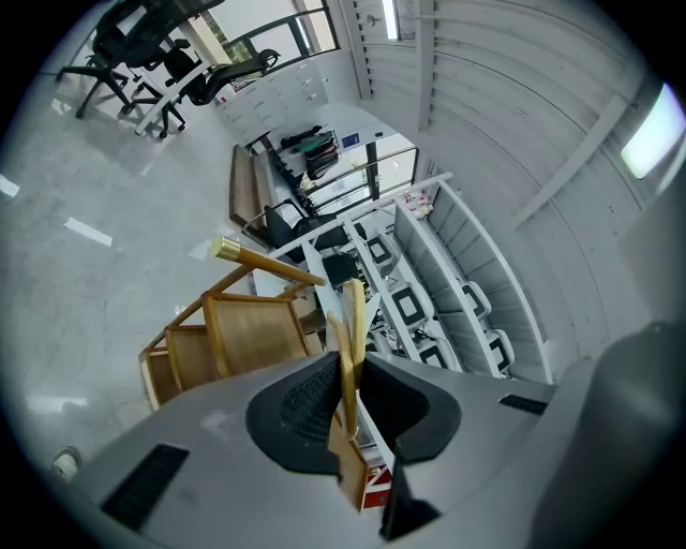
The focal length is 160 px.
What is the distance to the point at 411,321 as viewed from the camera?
0.978 m

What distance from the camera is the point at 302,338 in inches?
18.50

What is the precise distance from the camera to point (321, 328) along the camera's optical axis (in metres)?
1.153

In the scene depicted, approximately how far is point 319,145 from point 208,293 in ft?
12.467

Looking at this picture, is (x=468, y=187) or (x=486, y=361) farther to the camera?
(x=468, y=187)

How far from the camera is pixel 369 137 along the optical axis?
3.378 m

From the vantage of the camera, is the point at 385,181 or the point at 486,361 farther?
the point at 385,181

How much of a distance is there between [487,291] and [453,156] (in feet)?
5.907

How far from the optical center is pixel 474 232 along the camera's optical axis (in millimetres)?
1025

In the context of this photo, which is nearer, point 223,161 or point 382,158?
point 223,161

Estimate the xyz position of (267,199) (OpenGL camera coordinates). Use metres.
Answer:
(-1.104, 1.036, -2.026)

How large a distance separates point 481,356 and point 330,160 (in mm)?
4172

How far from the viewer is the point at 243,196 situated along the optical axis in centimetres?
159.4

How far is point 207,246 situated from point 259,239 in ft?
2.639

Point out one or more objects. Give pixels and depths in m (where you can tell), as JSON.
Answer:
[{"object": "wooden counter", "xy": [252, 334], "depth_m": 0.307}, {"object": "slippers", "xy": [351, 327]}]

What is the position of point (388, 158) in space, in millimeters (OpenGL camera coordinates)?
(1365, 3751, -4512)

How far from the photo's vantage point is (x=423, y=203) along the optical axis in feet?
3.610

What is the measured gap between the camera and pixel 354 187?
5.156 m
